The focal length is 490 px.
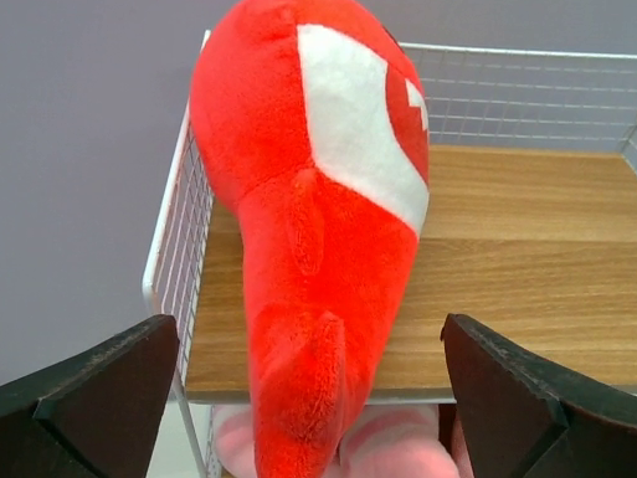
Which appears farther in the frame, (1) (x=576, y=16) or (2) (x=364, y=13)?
(1) (x=576, y=16)

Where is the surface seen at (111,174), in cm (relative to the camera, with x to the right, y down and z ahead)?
(-15.7, -4.9, 37.4)

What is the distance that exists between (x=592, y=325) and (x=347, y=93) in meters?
0.171

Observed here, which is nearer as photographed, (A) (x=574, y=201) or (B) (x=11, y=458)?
(B) (x=11, y=458)

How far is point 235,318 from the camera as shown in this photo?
0.226 meters

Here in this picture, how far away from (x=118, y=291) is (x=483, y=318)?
356 mm

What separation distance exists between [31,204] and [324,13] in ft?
0.977

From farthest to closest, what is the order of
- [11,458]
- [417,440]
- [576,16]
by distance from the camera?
[576,16]
[417,440]
[11,458]

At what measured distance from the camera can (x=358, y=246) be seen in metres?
0.171

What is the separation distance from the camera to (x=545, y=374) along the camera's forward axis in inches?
3.59

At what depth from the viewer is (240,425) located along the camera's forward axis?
0.888 feet

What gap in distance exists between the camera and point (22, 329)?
1.571 feet

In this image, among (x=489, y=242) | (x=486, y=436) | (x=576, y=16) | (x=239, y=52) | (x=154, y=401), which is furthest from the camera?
(x=576, y=16)

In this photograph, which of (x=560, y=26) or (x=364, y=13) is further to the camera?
(x=560, y=26)

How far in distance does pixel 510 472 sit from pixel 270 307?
87mm

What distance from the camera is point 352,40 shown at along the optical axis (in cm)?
19.0

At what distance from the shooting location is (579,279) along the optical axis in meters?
0.262

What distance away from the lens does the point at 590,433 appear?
0.215ft

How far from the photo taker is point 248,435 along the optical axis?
10.43 inches

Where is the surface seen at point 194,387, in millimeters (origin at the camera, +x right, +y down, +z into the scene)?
(-52, 62, 199)

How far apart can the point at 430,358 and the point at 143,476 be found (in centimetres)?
13.8

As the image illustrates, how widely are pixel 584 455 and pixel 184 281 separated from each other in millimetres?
172

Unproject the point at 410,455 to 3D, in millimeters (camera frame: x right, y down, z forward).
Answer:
(49, 116, 252)
